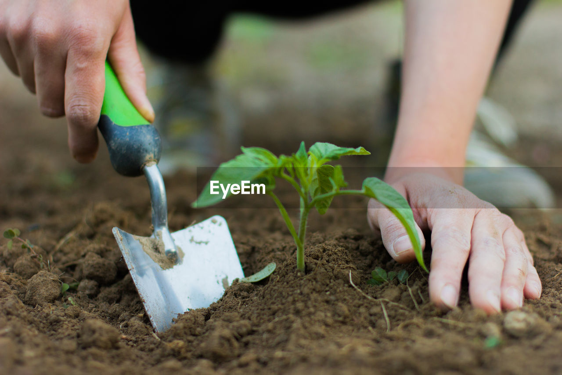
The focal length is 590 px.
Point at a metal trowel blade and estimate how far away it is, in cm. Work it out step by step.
Pixel: (185, 275)
Opposite edges: (136, 289), (235, 249)
Size in pixels = √((235 - 136)² + (289 - 249)²) = 107 px
Actual size ≈ 7.5 cm
Distance from the camera = focal length · actual size / size in pixels = 590 · 7.5 / 107 = 41.4 cm
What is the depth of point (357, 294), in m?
0.371
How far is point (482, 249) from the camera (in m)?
0.369
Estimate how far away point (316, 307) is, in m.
0.354
